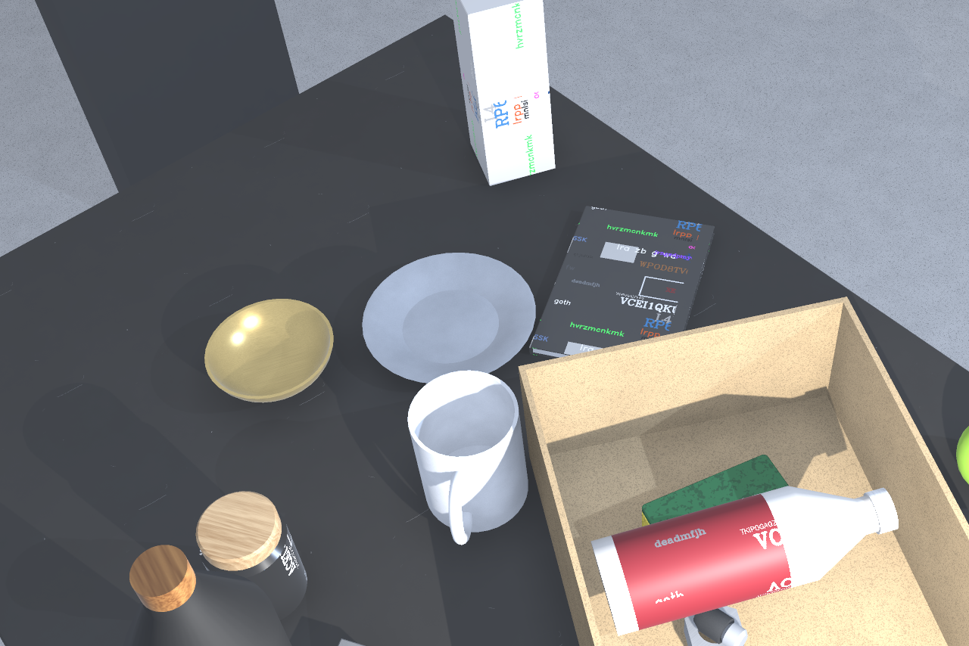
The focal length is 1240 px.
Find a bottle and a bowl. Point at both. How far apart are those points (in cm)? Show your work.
Bottle: at (733, 552), depth: about 83.8 cm
Bowl: at (269, 350), depth: about 113.3 cm
Gap in the image plane: about 38.7 cm
Depth gap = 113.3 - 83.8 = 29.5 cm
Distance = sqrt(gap in the image plane^2 + depth gap^2) = sqrt(38.7^2 + 29.5^2) = 48.7 cm
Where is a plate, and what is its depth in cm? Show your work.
Pixel: (448, 316)
Edges: (363, 329), (534, 302)
Size in pixels = sqrt((534 - 363)^2 + (329 - 302)^2) = 173 px
Physical size: about 15.7 cm
Depth = focal length * physical size / size in pixels = 1240 * 15.7 / 173 = 112.5 cm
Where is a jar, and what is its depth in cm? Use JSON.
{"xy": [253, 547], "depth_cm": 88.6}
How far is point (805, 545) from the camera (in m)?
0.836
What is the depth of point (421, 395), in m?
0.960
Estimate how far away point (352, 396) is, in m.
1.093
